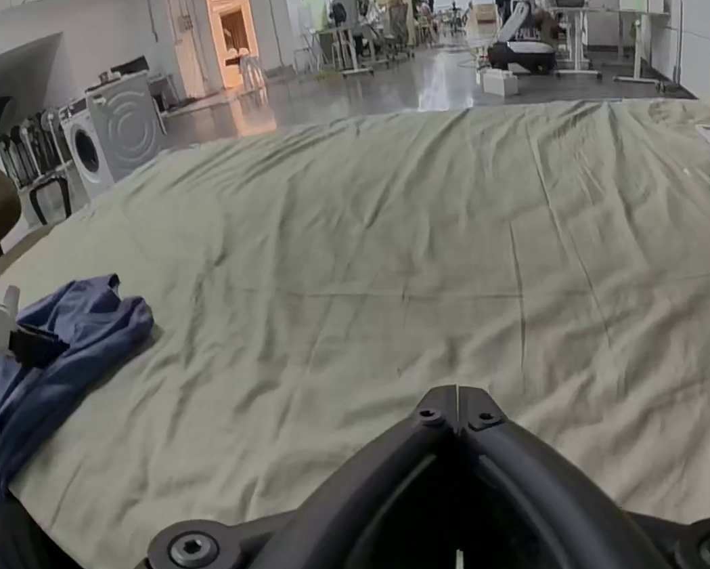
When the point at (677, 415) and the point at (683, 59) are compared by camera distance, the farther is the point at (683, 59).
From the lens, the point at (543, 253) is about 0.41 m away.
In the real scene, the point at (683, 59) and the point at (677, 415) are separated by 3.51 m, point to point.
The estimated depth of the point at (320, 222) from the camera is 0.59 m.
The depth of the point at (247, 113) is 4.44 m.
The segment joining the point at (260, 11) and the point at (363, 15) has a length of 2.20 m.
